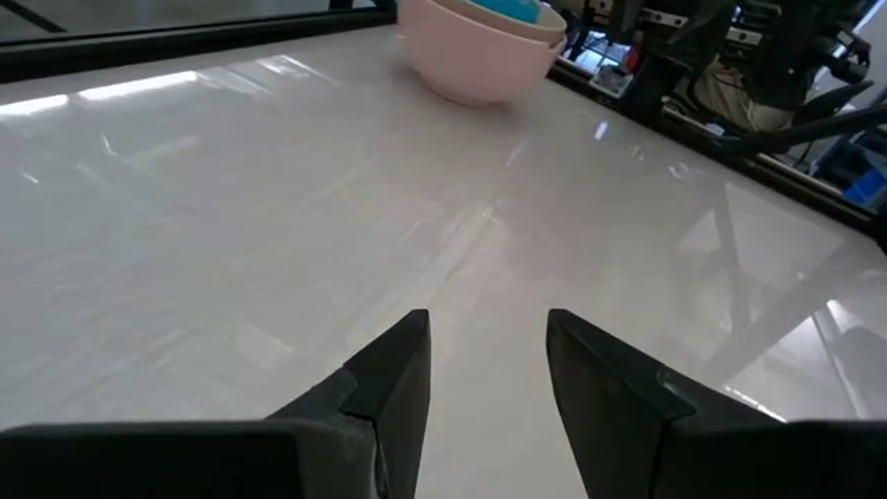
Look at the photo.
fingertips to the bowl located at [481, 64], forward component along the gripper's axis only? Measure in millimeters.
410 millimetres

My camera shows the bowl located at [481, 64]; should I move up or down in this frame to point straight at it?
up

